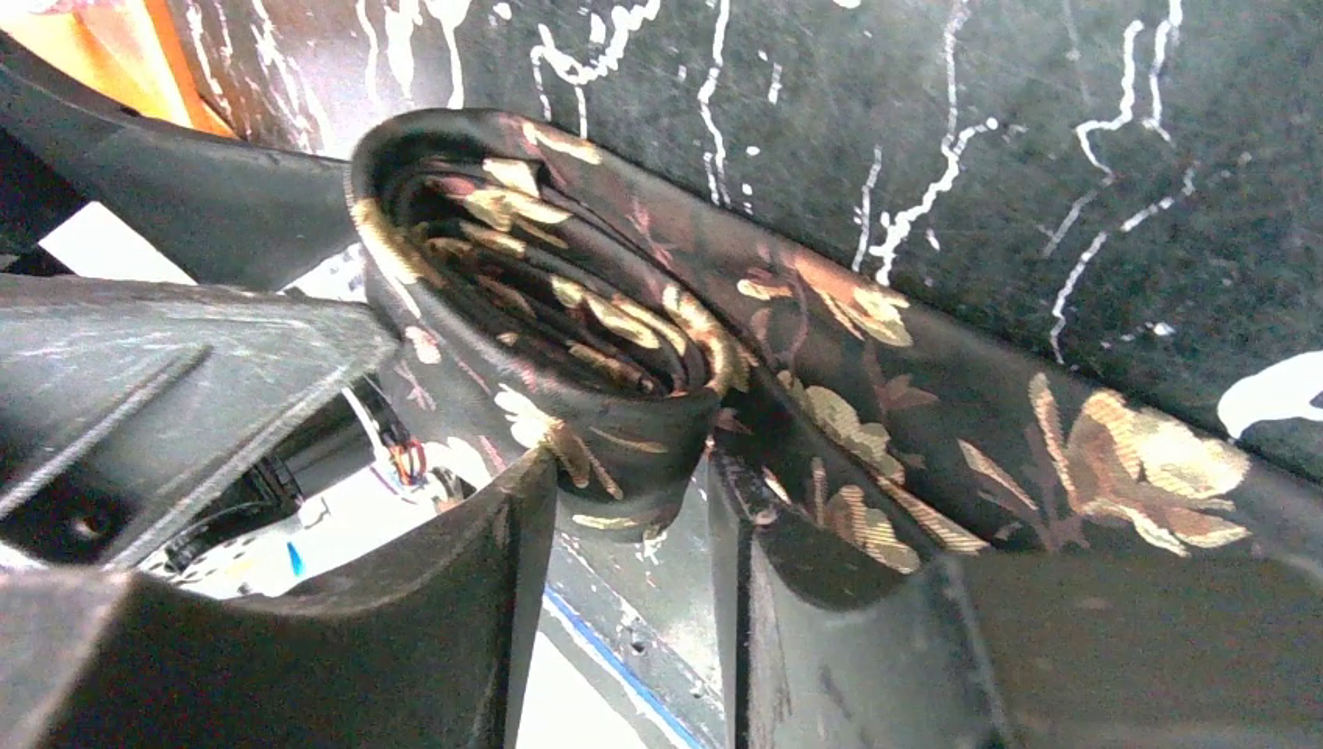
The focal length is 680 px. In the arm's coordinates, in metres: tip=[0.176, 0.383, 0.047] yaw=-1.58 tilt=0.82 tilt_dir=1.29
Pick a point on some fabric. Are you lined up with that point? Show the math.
Fabric: at (631, 331)
Where the gripper would land if lowered straight down: (627, 461)
Gap right in the picture ≈ -0.010 m
Gap up in the picture ≈ 0.024 m
Picture right, in the arm's axes = (cos(yaw), sin(yaw)) = (cos(-1.58), sin(-1.58)) = (-0.009, -1.000)
Picture up, in the arm's axes = (-sin(yaw), cos(yaw)) = (1.000, -0.009)
Move = gap right × picture right + gap up × picture up = -0.010 × (-0.009, -1.000) + 0.024 × (1.000, -0.009) = (0.024, 0.010) m
Goal = tip + move = (0.176, 0.383) + (0.024, 0.010) = (0.200, 0.393) m
Distance to move = √(0.024² + 0.010²) = 0.026 m
Lined up (within 0.02 m)? 0.026 ≥ 0.02, so no
